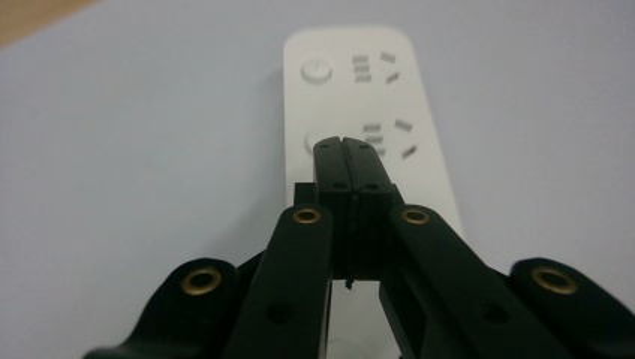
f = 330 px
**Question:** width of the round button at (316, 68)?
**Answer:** 1.5 centimetres

